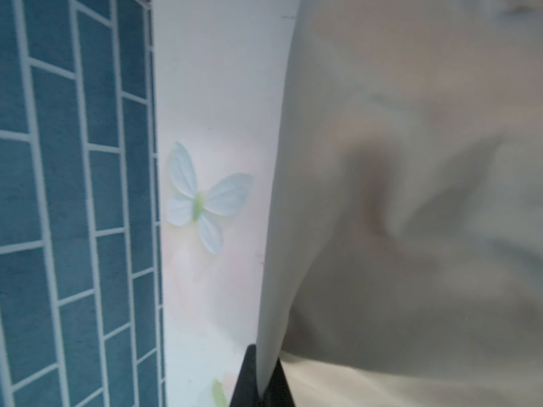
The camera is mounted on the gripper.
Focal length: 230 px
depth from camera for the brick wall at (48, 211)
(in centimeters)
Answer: 22.9 centimeters
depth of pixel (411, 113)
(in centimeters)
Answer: 13.1 centimeters
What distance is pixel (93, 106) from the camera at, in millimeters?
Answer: 257 millimeters
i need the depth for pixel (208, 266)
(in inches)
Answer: 9.3 inches
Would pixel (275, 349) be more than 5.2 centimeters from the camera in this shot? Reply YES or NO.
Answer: YES
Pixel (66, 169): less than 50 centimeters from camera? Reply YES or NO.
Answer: YES
